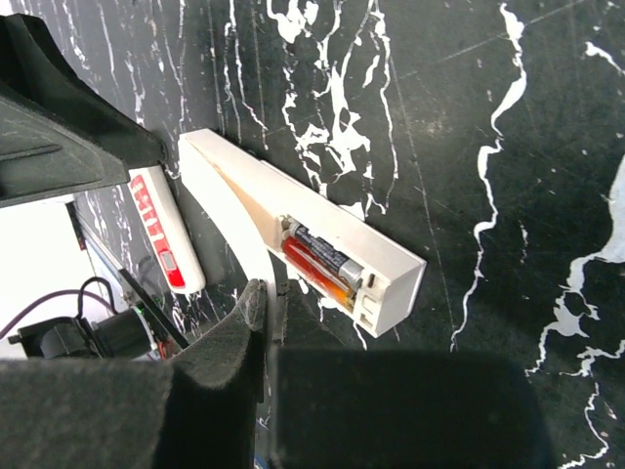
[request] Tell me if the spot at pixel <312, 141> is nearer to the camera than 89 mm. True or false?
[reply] false
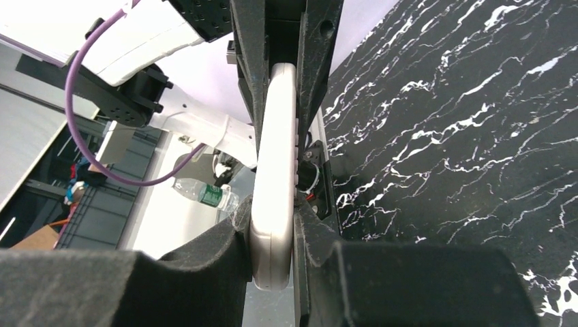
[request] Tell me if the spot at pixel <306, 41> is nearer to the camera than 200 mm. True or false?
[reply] true
